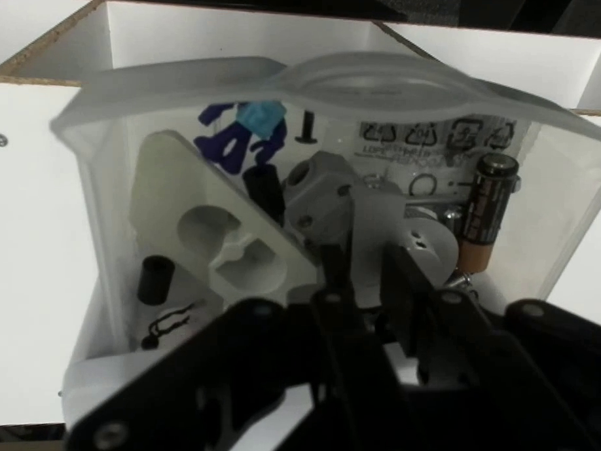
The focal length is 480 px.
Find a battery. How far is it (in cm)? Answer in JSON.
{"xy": [497, 169], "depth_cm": 16.8}
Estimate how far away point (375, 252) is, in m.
0.174
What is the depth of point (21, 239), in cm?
31.0
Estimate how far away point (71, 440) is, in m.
0.078
